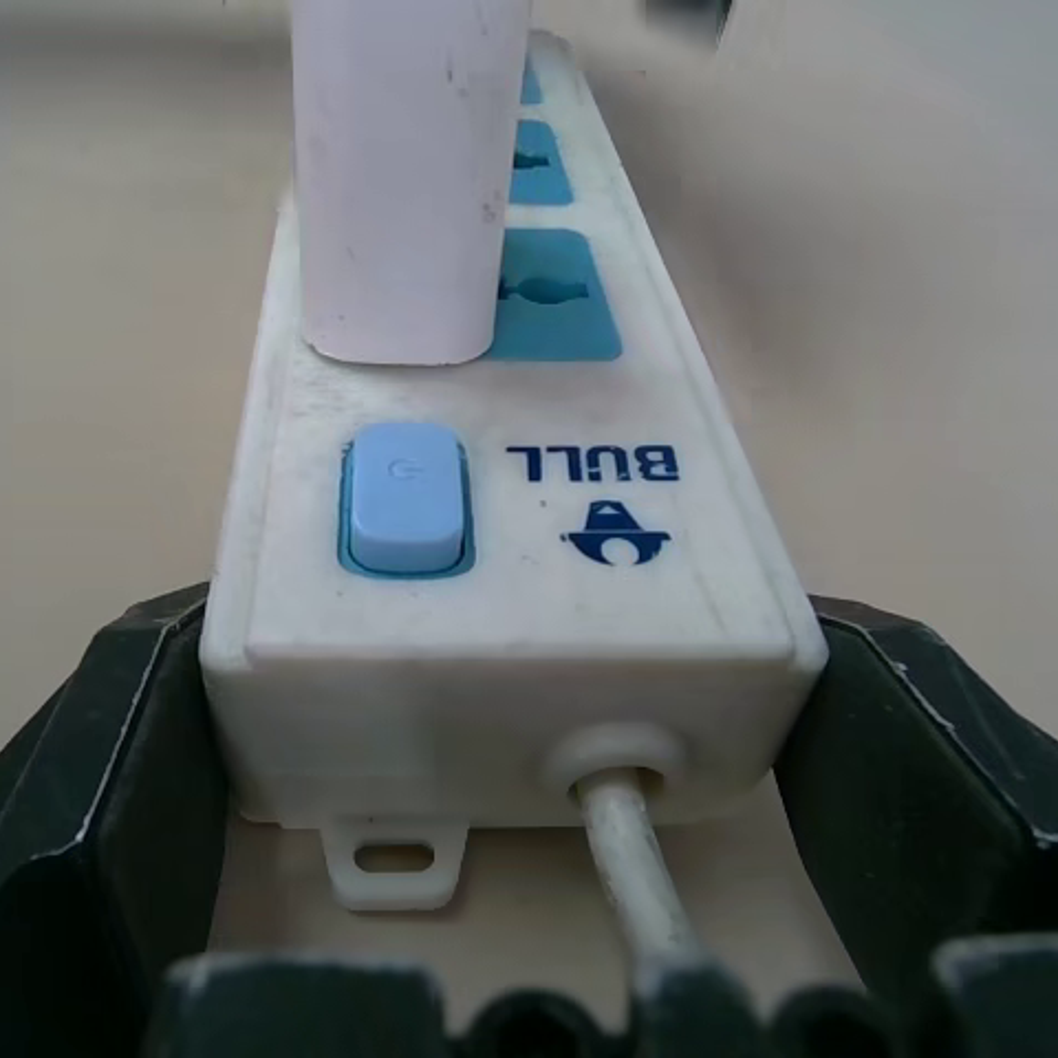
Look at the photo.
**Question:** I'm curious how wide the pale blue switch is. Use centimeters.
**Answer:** 1.0

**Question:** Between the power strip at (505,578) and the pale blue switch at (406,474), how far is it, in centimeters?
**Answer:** 1.3

